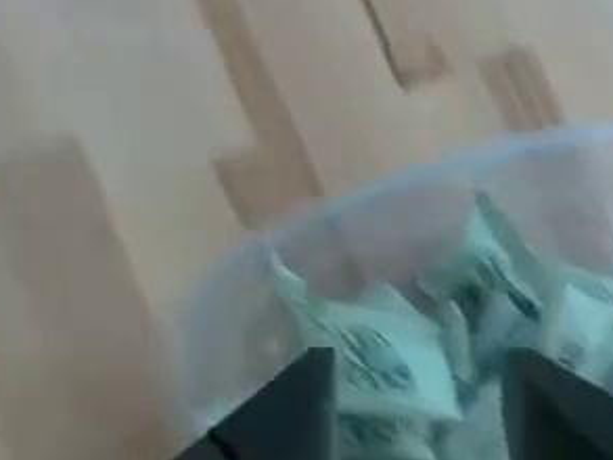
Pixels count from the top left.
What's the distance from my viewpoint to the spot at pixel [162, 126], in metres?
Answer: 0.190 metres.
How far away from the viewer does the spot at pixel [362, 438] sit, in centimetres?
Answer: 15.2 centimetres.
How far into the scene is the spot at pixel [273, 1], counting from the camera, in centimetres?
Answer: 19.9 centimetres.
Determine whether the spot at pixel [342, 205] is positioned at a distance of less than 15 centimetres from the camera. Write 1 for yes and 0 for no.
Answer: 0
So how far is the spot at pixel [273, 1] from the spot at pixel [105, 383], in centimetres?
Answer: 11.5 centimetres.
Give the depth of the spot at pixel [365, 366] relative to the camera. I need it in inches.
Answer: 5.8 inches.
